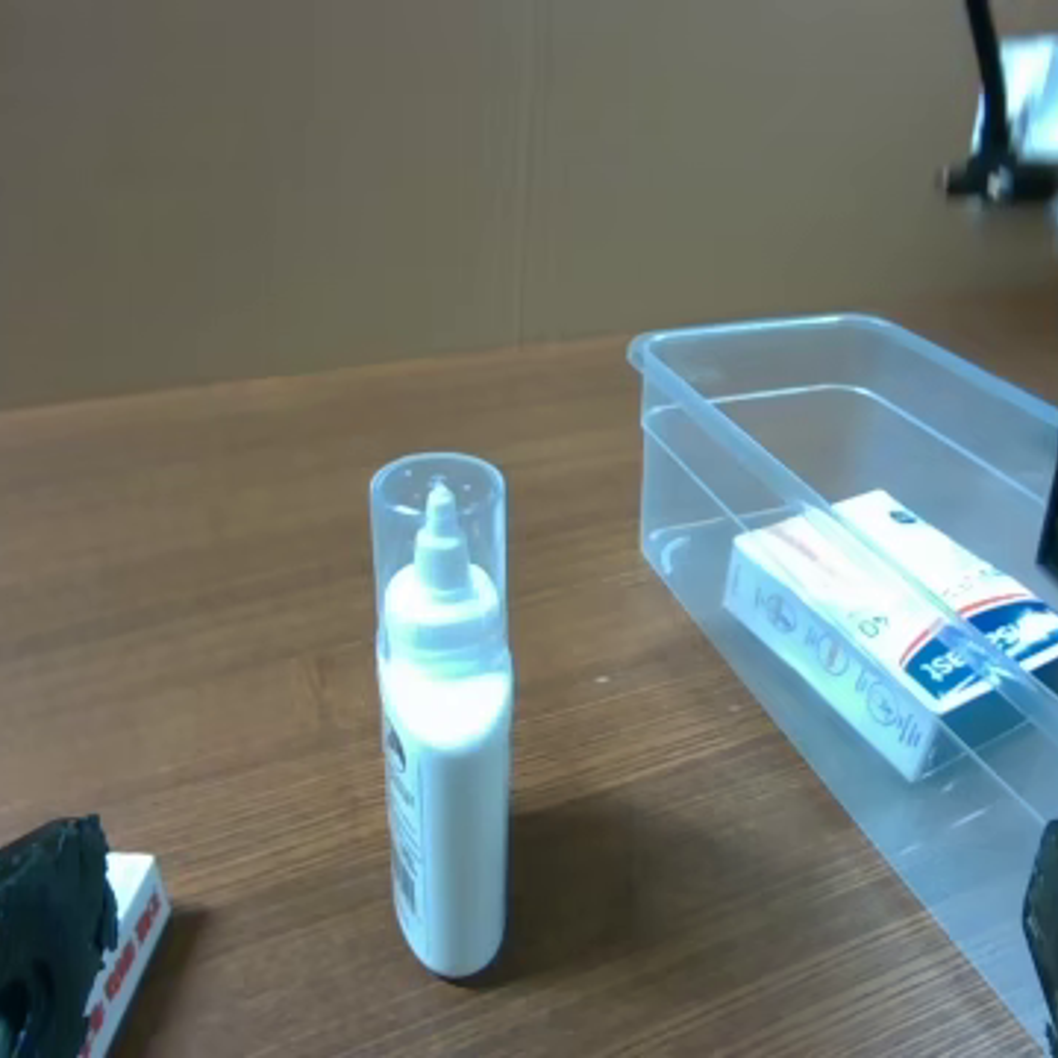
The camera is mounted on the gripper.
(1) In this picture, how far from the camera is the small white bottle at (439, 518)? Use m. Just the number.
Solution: 0.201
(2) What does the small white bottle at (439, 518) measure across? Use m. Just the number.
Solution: 0.028
